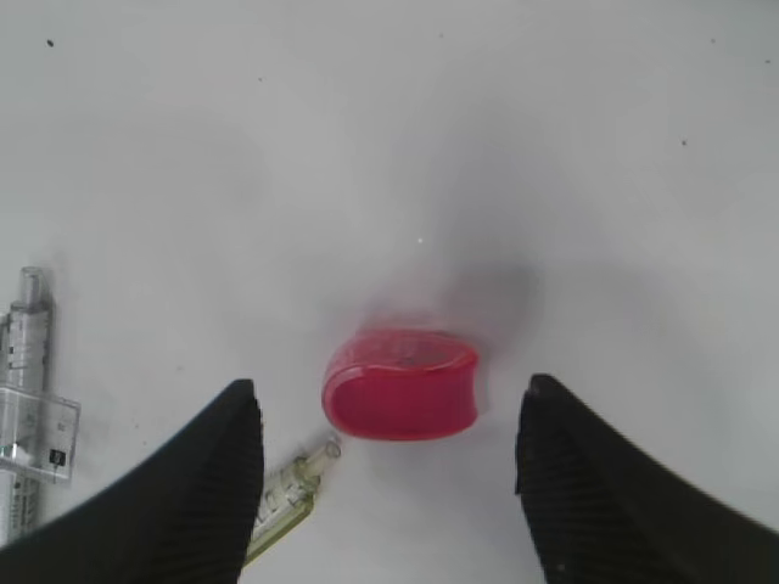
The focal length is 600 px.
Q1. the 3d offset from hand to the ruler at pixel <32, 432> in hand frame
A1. left: 11.0 cm; down: 5.1 cm; forward: 5.3 cm

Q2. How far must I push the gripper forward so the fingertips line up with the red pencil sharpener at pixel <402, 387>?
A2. 2.0 cm

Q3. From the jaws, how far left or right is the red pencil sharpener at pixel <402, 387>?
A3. right: 0.4 cm

